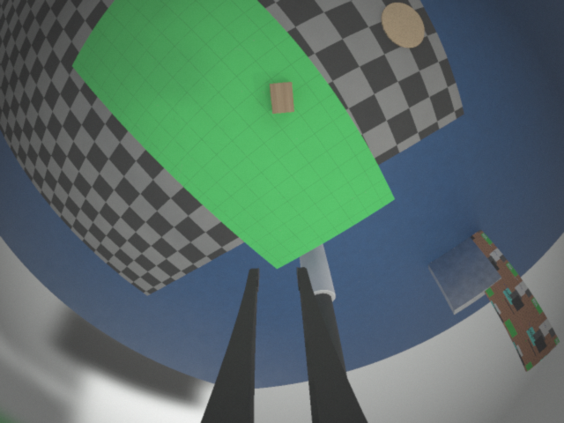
Please give distance of the coaster seen at (403,25) from the block seen at (282,97). Round it. Use a full sentence.

Between the coaster seen at (403,25) and the block seen at (282,97), the distance is 26 cm.

Say whether the block seen at (282,97) is located less than 40 cm from the camera that shot this. (Y/N)

Y

How distant is point (366,71) from point (163,134)? Round it. Use a full sentence.

The segment joining point (163,134) and point (366,71) has a length of 37 cm.

Need to know the nearer one: point (114,147) or point (366,71). Use a full sentence.

Between point (114,147) and point (366,71), the one closer to the camera is point (366,71).

what is distance of point (236,42) to the camera
Round it. Use a full sentence.

The camera is separated from point (236,42) by 27 cm.

What's the depth to point (62,137)? Round it. Use a full sentence.

Relative to the camera, point (62,137) sits at a depth of 31 cm.

From where this photo was taken, how far away is the coaster seen at (403,25)? Round it. Use a full sentence.

The distance between the camera and the coaster seen at (403,25) comes out to 24 cm.

Between point (163,134) and point (467,226), which is at greater depth? Use a full sentence.

Of point (163,134) and point (467,226), the one sitting further away is point (467,226).

